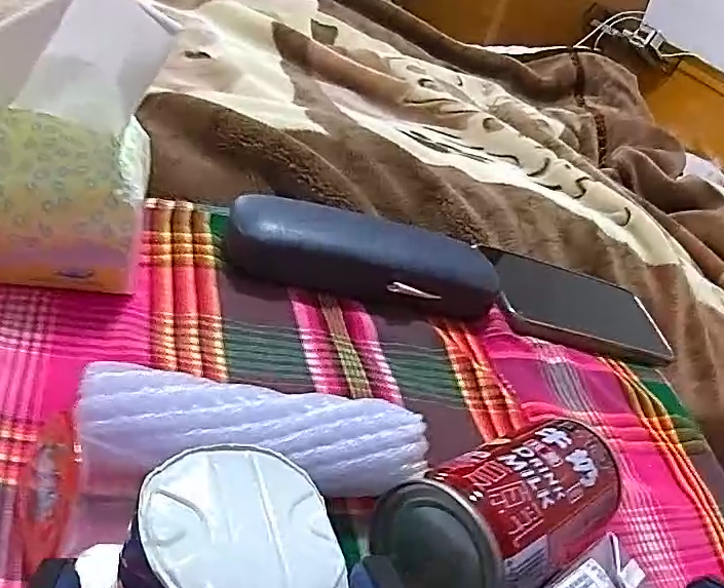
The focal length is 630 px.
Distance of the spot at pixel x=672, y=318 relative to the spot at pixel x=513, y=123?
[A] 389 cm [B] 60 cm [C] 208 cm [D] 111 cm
B
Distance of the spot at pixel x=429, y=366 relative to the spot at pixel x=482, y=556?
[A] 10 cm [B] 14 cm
B
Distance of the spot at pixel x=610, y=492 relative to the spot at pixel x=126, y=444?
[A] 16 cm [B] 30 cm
A
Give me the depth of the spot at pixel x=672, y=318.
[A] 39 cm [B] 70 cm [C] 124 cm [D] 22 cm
B
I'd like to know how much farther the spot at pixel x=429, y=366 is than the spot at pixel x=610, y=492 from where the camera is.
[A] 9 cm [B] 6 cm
A
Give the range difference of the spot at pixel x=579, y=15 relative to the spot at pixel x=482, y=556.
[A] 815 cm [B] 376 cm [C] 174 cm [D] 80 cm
C
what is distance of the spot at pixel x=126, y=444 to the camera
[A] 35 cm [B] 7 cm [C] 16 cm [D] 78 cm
C
